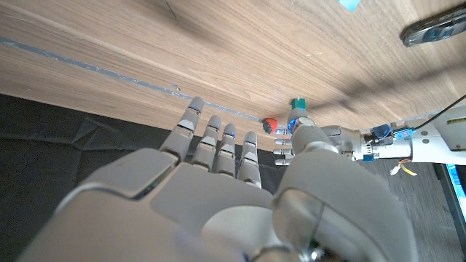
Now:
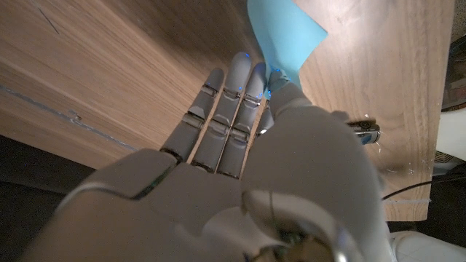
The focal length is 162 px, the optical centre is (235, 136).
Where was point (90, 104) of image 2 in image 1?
[189, 73]
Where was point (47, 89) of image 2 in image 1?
[160, 70]
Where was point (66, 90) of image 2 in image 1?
[173, 67]
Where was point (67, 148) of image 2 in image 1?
[165, 119]
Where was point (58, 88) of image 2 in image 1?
[168, 67]
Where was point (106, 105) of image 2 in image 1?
[201, 70]
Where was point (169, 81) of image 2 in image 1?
[257, 28]
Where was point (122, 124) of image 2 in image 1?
[210, 85]
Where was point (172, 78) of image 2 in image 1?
[260, 24]
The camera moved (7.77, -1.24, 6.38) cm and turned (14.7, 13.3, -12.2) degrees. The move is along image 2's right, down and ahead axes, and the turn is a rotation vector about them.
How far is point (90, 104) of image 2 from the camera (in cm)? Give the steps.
Same point in image 1: (189, 73)
Lens distortion: small, but non-square pixels can throw off triangulation
Depth by eye ≈ 25.3 cm
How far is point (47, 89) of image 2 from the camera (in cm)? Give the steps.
Same point in image 1: (160, 70)
Lens distortion: small, but non-square pixels can throw off triangulation
Depth by eye ≈ 23.8 cm
